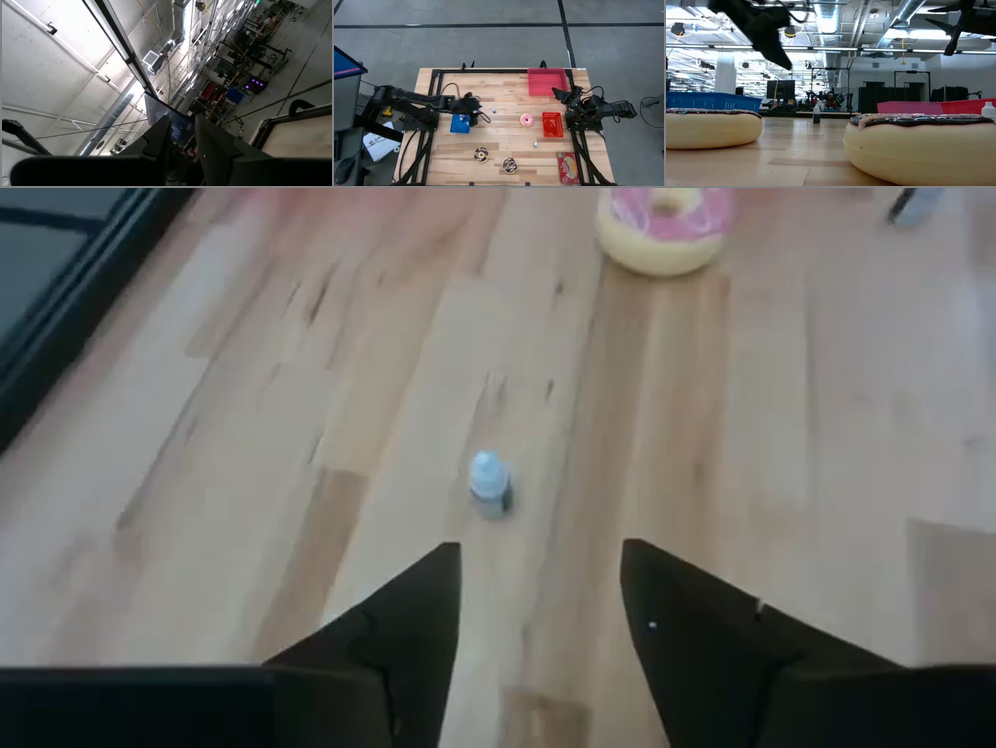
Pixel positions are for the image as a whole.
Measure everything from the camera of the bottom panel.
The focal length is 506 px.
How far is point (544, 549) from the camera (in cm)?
25.2
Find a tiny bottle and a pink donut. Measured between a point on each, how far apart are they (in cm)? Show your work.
Tiny bottle: at (489, 481), depth ~ 23.8 cm
Pink donut: at (666, 222), depth ~ 30.2 cm
Difference in the image plane ~ 18.8 cm
Depth difference = 30.2 - 23.8 = 6.4 cm
Total distance = sqrt(difference in the image plane**2 + depth difference**2) = sqrt(18.8**2 + 6.4**2) = 19.9 cm
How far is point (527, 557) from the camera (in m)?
0.251
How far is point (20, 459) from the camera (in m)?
0.302
